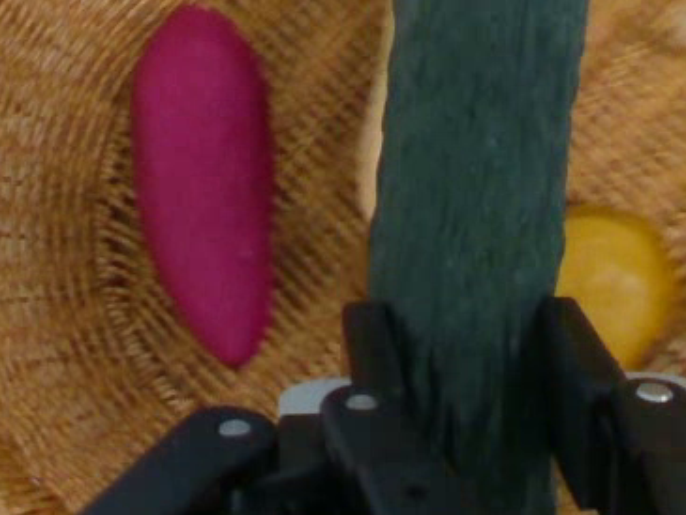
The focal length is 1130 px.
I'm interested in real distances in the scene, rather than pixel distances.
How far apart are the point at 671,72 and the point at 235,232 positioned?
151 millimetres

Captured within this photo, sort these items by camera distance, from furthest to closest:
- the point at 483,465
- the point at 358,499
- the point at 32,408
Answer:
the point at 32,408, the point at 483,465, the point at 358,499

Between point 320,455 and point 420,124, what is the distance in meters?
0.069

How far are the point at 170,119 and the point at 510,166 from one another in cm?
17.8

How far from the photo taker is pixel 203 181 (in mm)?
346

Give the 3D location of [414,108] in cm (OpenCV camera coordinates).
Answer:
(1.2, -2.6, 19.5)

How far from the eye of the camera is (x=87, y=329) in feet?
1.268

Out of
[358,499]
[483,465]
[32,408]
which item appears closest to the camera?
[358,499]

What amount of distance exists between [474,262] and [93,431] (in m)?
0.217

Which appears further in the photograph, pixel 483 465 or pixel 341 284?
pixel 341 284

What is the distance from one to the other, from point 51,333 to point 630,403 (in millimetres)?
267

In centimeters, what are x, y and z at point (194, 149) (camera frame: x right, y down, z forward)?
(-4.5, -3.3, 34.6)

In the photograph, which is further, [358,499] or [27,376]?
[27,376]

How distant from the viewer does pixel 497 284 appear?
18.9 centimetres

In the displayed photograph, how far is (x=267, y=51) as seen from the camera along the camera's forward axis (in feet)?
1.286

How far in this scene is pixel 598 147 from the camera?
0.376 meters

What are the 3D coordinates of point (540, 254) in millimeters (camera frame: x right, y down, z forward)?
(33, -1, 193)

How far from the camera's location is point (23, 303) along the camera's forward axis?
0.377 meters

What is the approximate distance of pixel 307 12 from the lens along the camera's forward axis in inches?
15.42

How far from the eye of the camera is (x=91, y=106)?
0.390 meters

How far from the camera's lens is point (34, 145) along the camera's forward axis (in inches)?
15.09

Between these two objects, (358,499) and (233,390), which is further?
(233,390)

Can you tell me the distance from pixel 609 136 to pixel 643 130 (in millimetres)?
11
